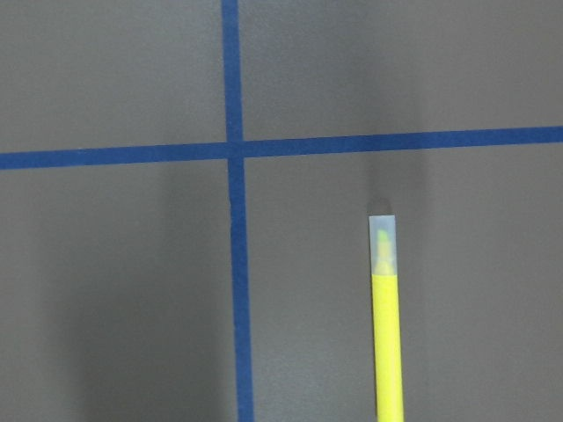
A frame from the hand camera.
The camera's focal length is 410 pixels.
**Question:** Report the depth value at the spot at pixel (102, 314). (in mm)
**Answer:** 251mm

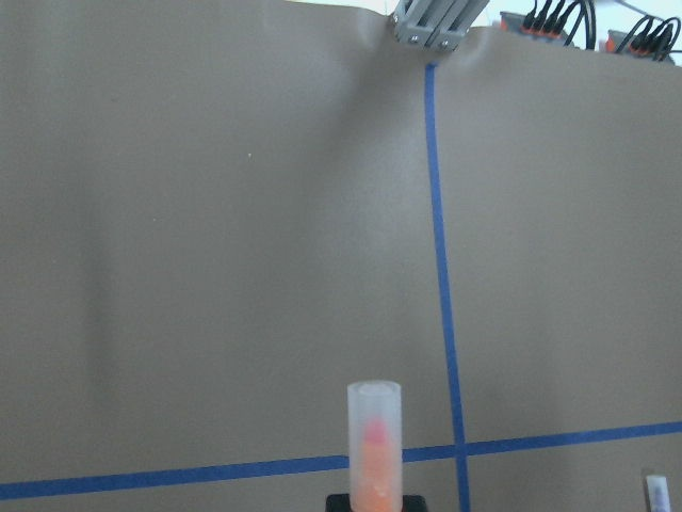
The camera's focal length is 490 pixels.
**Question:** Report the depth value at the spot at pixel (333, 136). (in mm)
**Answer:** 443mm

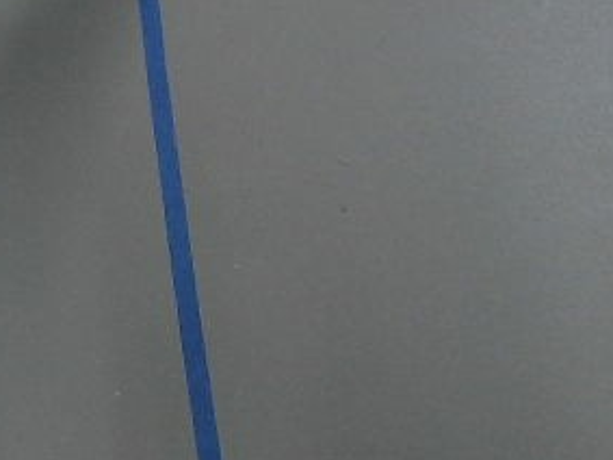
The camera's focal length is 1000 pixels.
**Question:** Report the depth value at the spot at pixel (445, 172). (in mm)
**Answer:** 422mm

